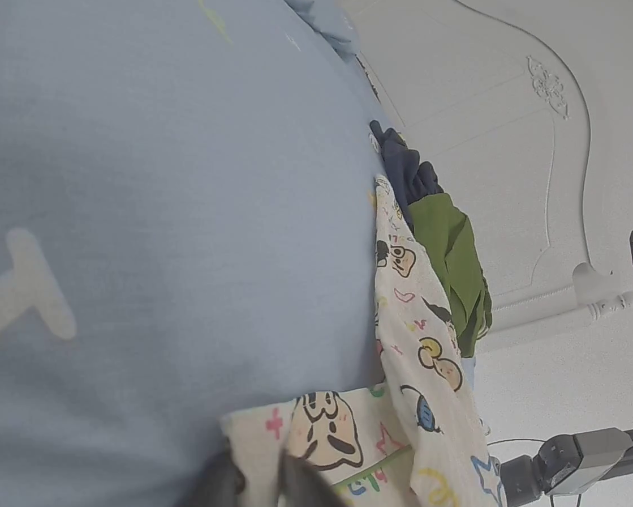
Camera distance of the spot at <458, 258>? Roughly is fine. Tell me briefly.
From the viewpoint of this photo, the spot at <458, 258> is 18 inches away.
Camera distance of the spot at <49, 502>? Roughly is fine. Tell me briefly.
From the viewpoint of this photo, the spot at <49, 502> is 1 inch away.
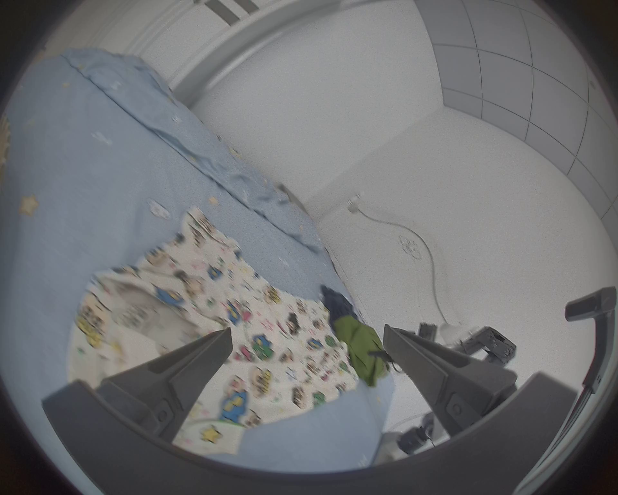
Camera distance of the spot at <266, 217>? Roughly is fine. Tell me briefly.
From the viewpoint of this photo, the spot at <266, 217> is 27 inches away.
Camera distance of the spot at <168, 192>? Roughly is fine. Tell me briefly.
From the viewpoint of this photo, the spot at <168, 192> is 11 inches away.
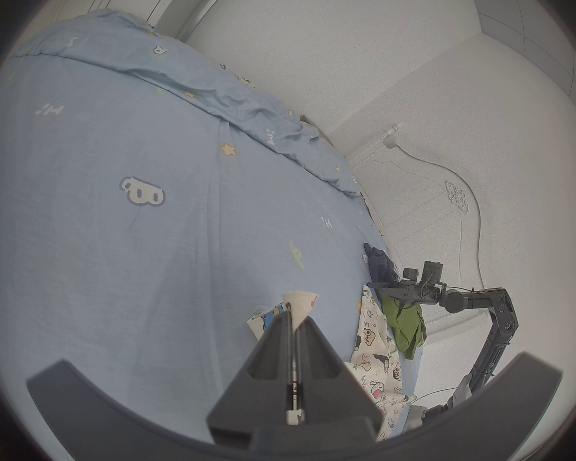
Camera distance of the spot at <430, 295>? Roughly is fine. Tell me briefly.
From the viewpoint of this photo, the spot at <430, 295> is 14 inches away.
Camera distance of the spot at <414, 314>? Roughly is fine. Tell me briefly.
From the viewpoint of this photo, the spot at <414, 314> is 18 inches away.
